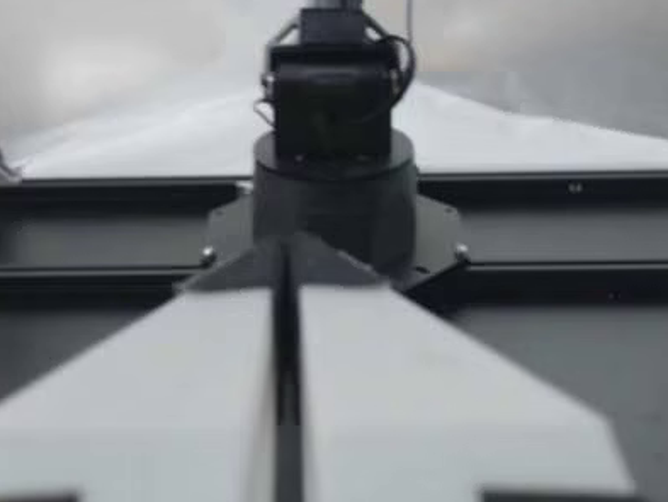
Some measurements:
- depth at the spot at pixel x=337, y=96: 82.7 cm
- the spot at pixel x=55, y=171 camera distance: 110.9 cm
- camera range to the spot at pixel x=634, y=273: 86.8 cm
